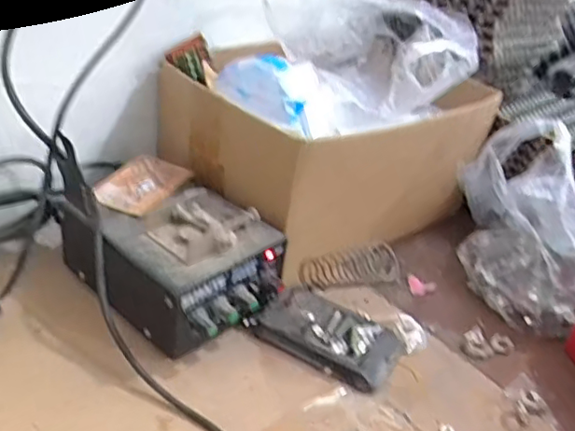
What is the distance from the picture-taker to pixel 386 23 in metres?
0.697

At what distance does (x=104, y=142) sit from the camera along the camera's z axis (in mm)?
569

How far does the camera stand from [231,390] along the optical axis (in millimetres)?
435

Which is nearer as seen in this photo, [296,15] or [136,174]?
[136,174]

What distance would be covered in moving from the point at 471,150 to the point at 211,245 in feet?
1.054

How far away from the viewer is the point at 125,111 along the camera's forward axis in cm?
57.1

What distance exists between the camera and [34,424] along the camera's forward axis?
1.284 ft

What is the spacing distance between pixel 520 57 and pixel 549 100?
0.198 feet

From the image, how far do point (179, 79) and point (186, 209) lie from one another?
0.447 feet

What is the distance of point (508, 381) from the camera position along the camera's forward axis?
1.565 feet

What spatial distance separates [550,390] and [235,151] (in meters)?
0.317

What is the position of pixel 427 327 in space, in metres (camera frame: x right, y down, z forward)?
(0.120, 0.096, 0.516)

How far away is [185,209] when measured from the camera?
466 millimetres

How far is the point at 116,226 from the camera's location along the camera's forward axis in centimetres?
45.8

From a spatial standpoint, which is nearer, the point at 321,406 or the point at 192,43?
the point at 321,406

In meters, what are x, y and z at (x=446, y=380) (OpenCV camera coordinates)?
(0.124, 0.128, 0.470)

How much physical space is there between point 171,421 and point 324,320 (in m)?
0.147

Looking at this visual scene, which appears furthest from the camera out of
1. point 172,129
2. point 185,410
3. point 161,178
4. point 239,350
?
point 172,129

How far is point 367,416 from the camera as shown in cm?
42.9

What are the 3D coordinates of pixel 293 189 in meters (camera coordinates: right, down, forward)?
(0.005, -0.020, 0.472)

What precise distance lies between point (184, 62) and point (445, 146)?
0.258 meters

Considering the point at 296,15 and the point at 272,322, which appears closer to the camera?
the point at 272,322

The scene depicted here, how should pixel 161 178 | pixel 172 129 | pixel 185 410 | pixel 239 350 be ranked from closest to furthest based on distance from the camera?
pixel 185 410 < pixel 239 350 < pixel 161 178 < pixel 172 129
